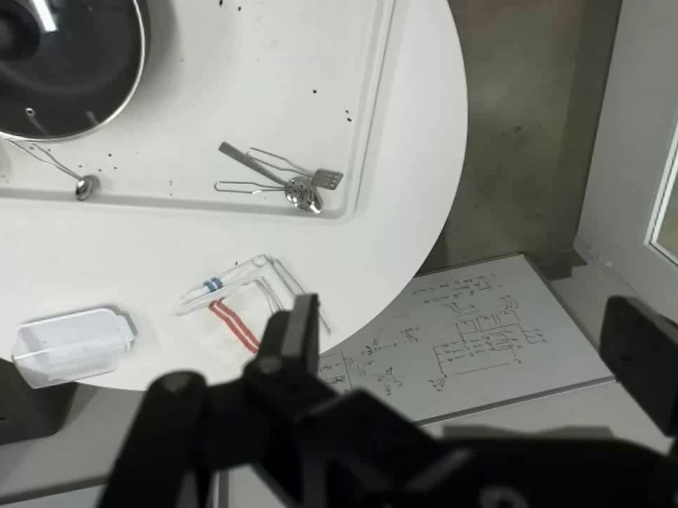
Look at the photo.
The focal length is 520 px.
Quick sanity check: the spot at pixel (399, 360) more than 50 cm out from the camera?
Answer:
Yes.
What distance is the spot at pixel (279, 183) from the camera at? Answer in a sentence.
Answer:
Seen from the camera, the spot at pixel (279, 183) lies at a depth of 75.4 cm.
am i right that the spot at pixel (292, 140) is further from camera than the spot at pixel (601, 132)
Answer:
No.
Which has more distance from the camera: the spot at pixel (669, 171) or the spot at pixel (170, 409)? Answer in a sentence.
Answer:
Out of the spot at pixel (170, 409) and the spot at pixel (669, 171), the one further from the camera is the spot at pixel (669, 171).
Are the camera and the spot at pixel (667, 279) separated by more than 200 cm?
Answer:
No.
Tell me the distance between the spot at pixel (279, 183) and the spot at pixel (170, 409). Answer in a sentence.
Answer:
The actual distance between the spot at pixel (279, 183) and the spot at pixel (170, 409) is close to 66.8 cm.
